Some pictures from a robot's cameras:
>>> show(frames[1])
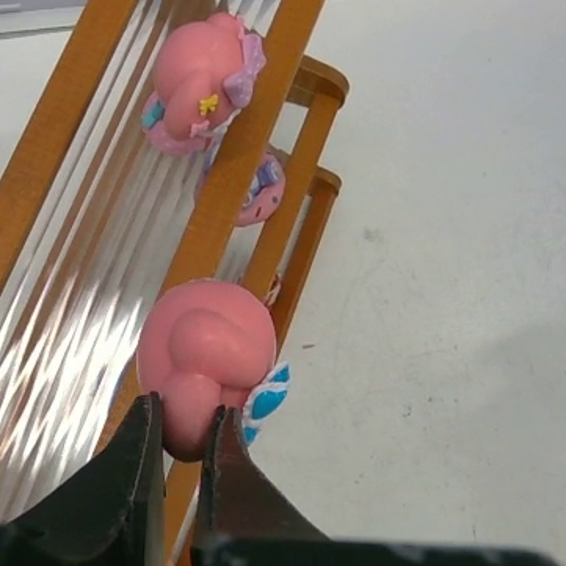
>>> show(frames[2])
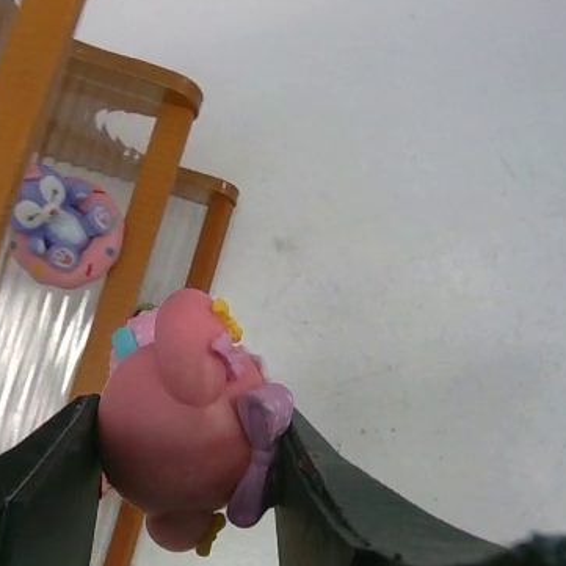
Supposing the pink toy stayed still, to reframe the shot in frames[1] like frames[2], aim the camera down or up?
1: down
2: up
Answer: 2
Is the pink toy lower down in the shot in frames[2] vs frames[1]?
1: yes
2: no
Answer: 1
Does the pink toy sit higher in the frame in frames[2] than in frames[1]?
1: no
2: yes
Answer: 1
